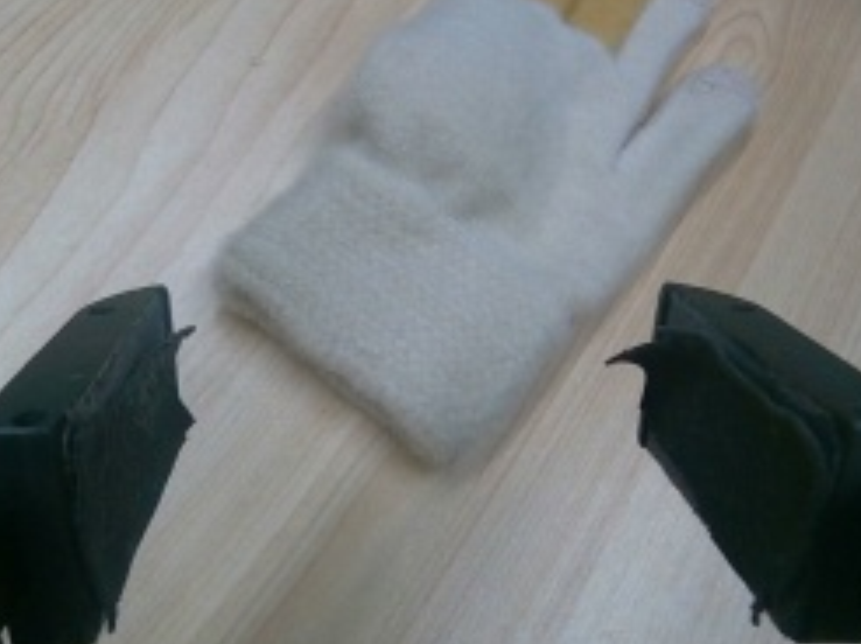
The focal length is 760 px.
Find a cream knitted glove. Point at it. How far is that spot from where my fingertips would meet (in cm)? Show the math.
Where the fingertips would meet: at (398, 320), depth: about 10.8 cm
Cream knitted glove: at (484, 201), depth: about 19.4 cm
Ahead = object depth - fingertip depth = 19.4 - 10.8 = 8.6 cm
Right of the fingertips: about 2.6 cm
Down from the fingertips: about -3.4 cm
Total distance = sqrt(ahead^2 + right^2 + down^2) = sqrt(8.6^2 + 2.6^2 + (-3.4)^2) = 9.6 cm
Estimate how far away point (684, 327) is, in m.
0.10
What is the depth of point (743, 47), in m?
0.25
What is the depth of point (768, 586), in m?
0.08
